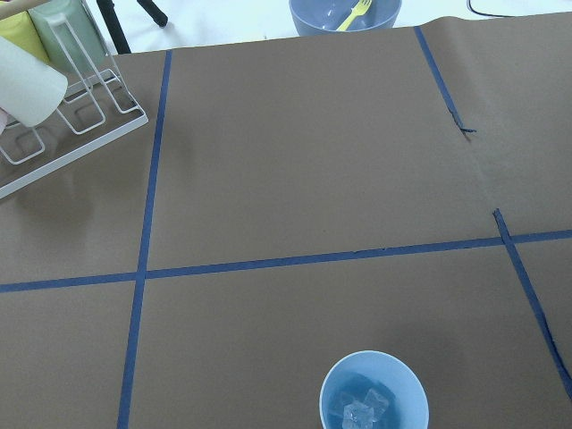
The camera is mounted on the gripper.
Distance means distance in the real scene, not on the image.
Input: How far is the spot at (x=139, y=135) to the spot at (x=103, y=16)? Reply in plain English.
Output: About 31.9 cm, straight-line.
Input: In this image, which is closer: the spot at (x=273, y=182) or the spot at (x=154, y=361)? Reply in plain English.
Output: That would be the spot at (x=154, y=361).
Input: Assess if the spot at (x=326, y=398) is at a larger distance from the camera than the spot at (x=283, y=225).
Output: no
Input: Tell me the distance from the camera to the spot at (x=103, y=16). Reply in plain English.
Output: Somewhere near 72.8 cm.
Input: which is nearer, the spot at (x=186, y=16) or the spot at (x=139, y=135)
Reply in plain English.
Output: The closer one is the spot at (x=139, y=135).
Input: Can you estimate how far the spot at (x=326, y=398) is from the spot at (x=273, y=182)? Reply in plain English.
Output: Just about 26.5 cm.
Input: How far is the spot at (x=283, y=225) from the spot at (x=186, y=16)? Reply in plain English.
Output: ~63.6 cm
